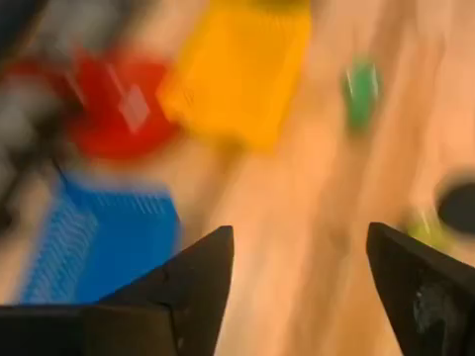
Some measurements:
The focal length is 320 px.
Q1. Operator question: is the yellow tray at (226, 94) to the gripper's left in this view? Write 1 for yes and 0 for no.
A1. 1

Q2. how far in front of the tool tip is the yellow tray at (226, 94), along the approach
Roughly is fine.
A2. Still 11in.

